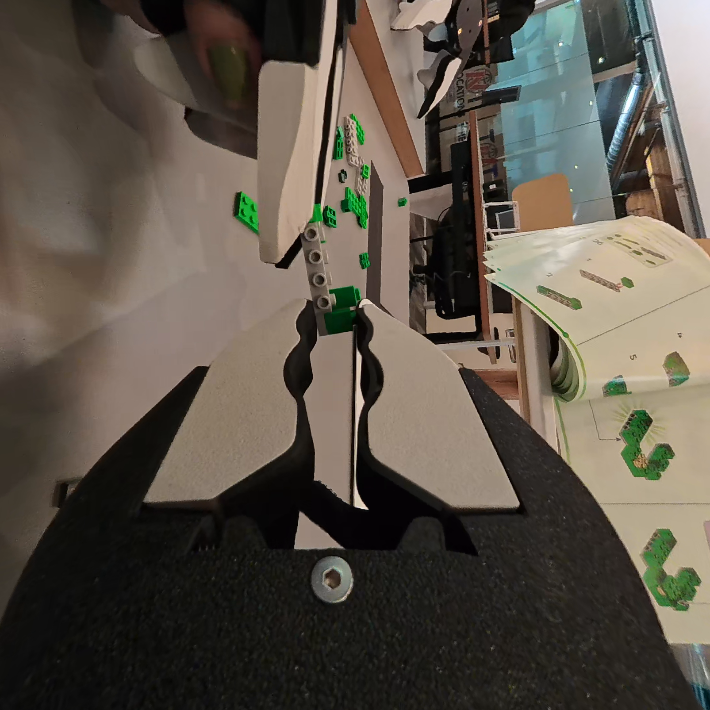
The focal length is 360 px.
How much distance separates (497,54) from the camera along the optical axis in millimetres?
2868

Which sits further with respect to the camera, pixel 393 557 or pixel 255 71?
pixel 255 71

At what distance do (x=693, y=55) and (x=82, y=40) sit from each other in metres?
5.535

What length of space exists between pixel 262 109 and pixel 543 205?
6.389ft

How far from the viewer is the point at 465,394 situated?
0.291 ft

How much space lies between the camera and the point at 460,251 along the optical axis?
172.6cm

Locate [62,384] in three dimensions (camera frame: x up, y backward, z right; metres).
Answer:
(-0.010, -0.117, -0.100)

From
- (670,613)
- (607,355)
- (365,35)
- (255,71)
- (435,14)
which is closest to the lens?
(255,71)

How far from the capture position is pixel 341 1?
123 millimetres

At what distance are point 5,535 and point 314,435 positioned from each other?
189mm

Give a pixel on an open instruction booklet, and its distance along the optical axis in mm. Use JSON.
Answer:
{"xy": [646, 368], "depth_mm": 289}

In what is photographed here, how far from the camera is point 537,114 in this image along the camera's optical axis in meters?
4.164

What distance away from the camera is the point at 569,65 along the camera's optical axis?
409.9 centimetres

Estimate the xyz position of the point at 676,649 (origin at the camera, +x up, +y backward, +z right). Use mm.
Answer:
(-2178, -2948, 2376)

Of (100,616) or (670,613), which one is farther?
(670,613)

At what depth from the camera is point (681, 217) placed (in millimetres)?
3448

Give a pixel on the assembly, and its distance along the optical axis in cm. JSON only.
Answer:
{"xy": [317, 272], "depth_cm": 12.5}

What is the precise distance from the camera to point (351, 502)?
33.4 centimetres

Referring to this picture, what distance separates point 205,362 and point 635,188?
5.153 meters
